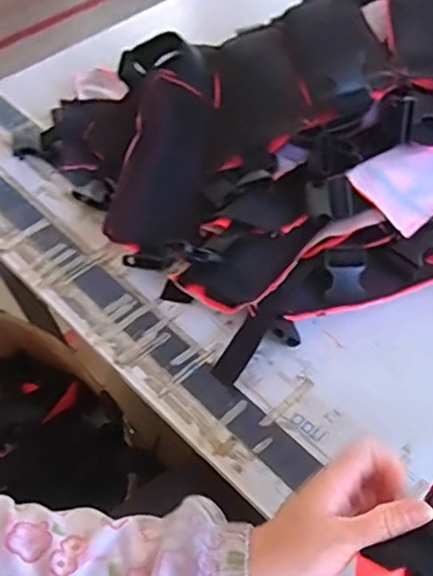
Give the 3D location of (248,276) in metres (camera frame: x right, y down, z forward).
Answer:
(0.036, -0.009, 0.624)

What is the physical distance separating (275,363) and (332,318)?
0.08 meters

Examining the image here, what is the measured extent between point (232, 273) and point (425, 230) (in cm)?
21.2

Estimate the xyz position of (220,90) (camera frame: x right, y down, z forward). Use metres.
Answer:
(0.010, -0.253, 0.813)

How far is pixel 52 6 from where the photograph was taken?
269.4 centimetres

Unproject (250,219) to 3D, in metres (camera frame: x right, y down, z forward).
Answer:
(0.042, -0.076, 0.691)

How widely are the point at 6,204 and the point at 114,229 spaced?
17.3 centimetres

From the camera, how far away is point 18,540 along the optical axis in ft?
1.11

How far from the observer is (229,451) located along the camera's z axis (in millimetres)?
541

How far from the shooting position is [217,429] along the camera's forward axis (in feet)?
1.83

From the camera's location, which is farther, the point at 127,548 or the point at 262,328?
the point at 262,328

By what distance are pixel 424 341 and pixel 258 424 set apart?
201 mm

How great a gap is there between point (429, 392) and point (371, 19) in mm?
534

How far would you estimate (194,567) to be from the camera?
0.32 metres

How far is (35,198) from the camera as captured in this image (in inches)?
30.93

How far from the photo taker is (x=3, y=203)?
788 millimetres

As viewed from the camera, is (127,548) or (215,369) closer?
(127,548)

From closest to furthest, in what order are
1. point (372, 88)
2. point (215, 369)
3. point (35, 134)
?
point (215, 369)
point (372, 88)
point (35, 134)

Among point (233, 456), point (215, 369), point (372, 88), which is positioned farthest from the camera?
point (372, 88)

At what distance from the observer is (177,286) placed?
65.2 cm

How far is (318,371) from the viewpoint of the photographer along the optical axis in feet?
1.92

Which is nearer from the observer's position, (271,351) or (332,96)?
(271,351)

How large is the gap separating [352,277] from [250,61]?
1.231 ft
